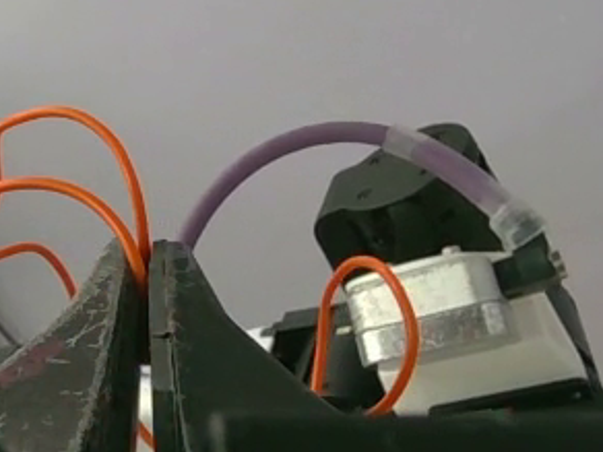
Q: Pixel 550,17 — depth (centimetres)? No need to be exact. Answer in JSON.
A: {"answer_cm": 68}
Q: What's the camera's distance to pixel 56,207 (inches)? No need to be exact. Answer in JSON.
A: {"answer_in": 31}
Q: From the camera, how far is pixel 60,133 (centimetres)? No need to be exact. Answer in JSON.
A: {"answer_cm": 75}
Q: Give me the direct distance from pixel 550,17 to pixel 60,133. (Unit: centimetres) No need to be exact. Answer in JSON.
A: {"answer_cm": 41}
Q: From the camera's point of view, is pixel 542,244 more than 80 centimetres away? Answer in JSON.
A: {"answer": false}
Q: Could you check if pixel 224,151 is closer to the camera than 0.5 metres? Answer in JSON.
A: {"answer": false}
